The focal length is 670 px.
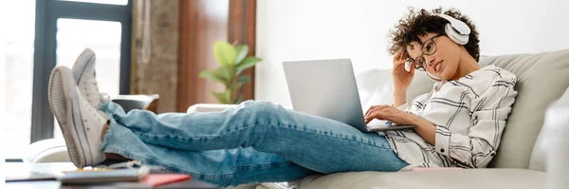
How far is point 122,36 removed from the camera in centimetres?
650

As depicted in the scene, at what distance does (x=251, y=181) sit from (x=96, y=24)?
4.87 m

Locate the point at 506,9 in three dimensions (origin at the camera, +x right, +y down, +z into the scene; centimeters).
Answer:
(87, -34, 265)

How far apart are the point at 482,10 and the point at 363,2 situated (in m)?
1.08

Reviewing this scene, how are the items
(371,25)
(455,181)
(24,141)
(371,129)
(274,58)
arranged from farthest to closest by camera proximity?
(24,141), (274,58), (371,25), (371,129), (455,181)

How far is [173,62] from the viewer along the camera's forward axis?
6.73m

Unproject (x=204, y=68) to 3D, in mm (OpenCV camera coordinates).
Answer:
(-724, -231, 6098)

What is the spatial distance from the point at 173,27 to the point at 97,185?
578 cm

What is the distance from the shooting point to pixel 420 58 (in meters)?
2.15

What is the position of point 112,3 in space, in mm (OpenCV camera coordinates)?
(-1645, -870, 6449)

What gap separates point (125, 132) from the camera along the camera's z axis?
156 centimetres

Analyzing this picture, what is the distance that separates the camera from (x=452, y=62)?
6.88 feet

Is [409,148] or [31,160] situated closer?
[409,148]

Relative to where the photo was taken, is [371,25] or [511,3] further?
[371,25]

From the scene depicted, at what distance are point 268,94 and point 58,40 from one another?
91.3 inches

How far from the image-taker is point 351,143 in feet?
6.07

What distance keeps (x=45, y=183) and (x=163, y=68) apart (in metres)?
5.45

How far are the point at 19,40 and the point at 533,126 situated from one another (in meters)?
5.38

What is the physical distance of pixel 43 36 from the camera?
6.18m

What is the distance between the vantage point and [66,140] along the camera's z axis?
1.54 metres

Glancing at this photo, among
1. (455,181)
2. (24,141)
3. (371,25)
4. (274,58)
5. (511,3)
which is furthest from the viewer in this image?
(24,141)

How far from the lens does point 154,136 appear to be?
161 cm

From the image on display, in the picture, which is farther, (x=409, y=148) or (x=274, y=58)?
(x=274, y=58)
